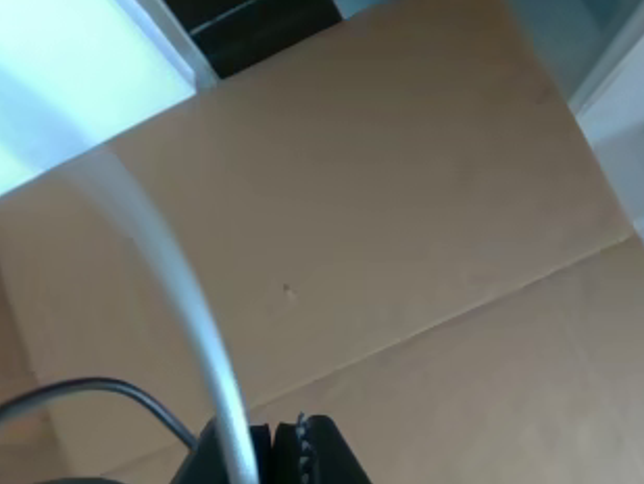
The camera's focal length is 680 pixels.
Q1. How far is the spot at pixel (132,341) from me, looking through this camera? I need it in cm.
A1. I'd say 88.7 cm.

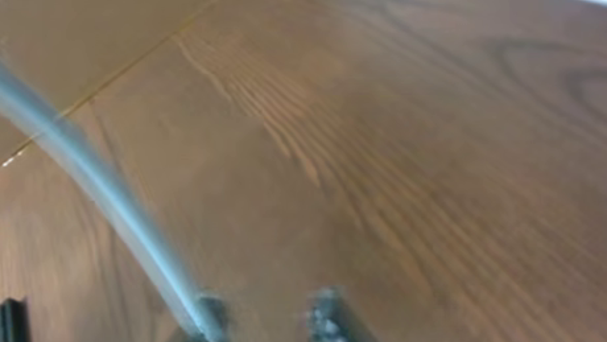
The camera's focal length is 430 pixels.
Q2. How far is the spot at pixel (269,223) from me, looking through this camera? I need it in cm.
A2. I'd say 45.8 cm.

